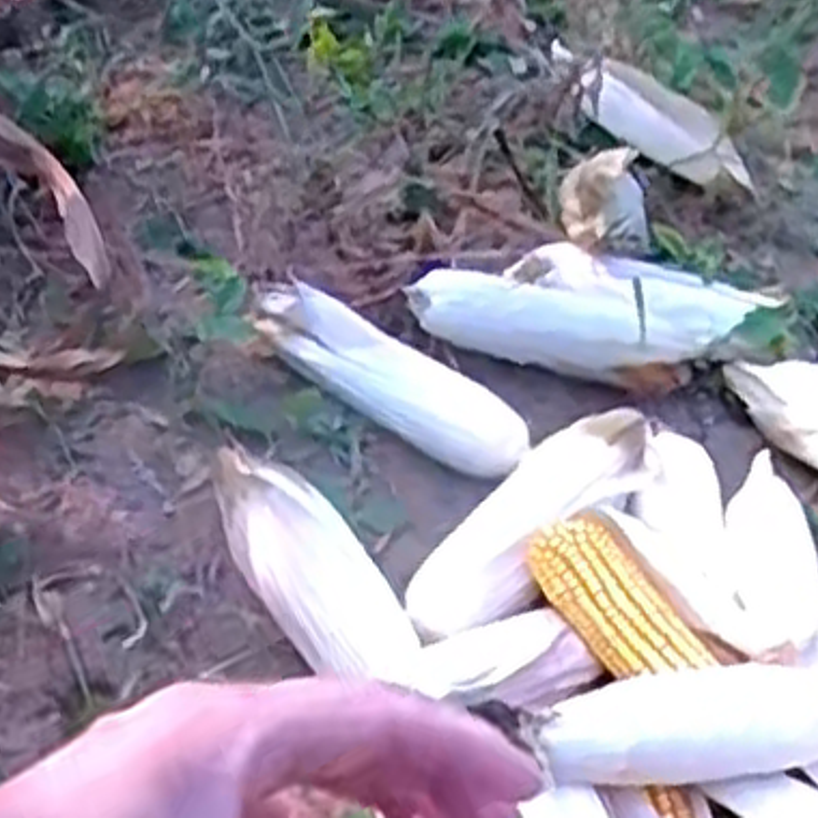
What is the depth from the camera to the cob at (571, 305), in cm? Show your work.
Edges: (405, 288), (781, 305)
True size across the view ≈ 28.9 cm
Apparent size = sqrt((781 - 405)^2 + (305 - 288)^2) = 376 px
Focal length ≈ 1340 px
Depth = focal length * true size / apparent size = 1340 * 28.9 / 376 = 103.0 cm
